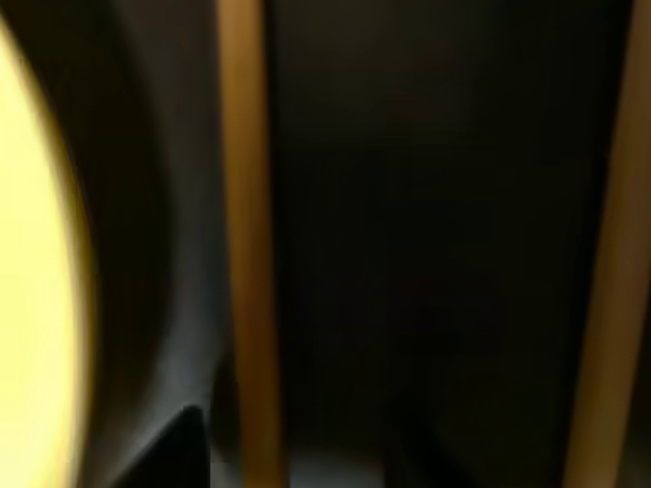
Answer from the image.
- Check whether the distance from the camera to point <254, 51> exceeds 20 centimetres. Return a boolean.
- false
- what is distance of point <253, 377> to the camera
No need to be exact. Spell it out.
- ten centimetres
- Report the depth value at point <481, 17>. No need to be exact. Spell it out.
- nine centimetres
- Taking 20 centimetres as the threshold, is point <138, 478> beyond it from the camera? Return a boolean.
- false
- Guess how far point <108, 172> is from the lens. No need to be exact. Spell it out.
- ten centimetres
